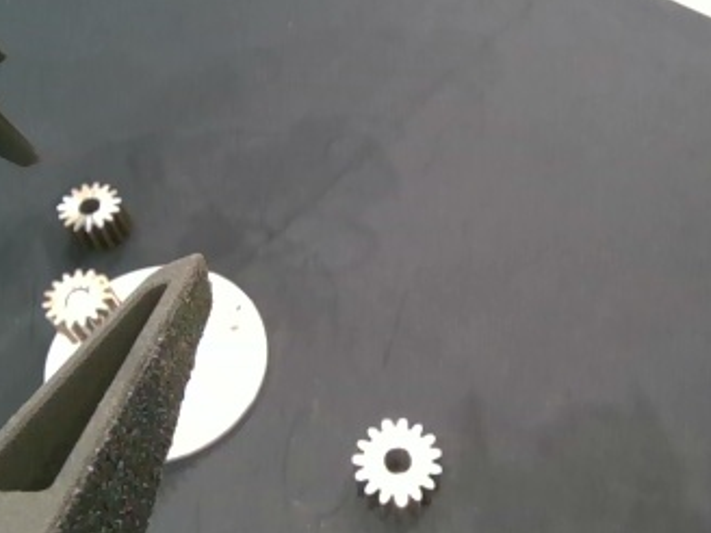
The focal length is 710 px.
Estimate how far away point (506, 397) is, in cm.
44.8
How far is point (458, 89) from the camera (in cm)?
58.5
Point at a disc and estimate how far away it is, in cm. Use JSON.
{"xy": [230, 352], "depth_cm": 45.2}
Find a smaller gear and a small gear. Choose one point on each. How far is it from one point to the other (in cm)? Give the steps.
Smaller gear: pixel (83, 300), depth ≈ 43.8 cm
Small gear: pixel (395, 460), depth ≈ 41.9 cm
Offset in the image plane ≈ 21.8 cm
Depth offset = 43.8 - 41.9 = 1.9 cm
Straight-line distance = √(offset in the image plane² + depth offset²) = √(21.8² + 1.9²) = 21.9 cm
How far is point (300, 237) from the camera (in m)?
0.506
